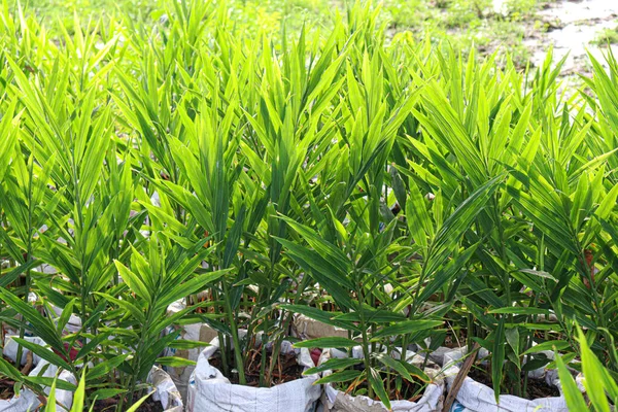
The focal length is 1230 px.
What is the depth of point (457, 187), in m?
3.101
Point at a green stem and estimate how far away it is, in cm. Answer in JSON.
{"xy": [234, 336], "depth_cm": 322.3}
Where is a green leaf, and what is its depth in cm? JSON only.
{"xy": [498, 357], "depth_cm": 308.3}
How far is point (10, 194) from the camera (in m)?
3.177
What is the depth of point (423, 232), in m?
3.068
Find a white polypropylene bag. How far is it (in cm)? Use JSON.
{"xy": [187, 353], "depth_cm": 374.2}
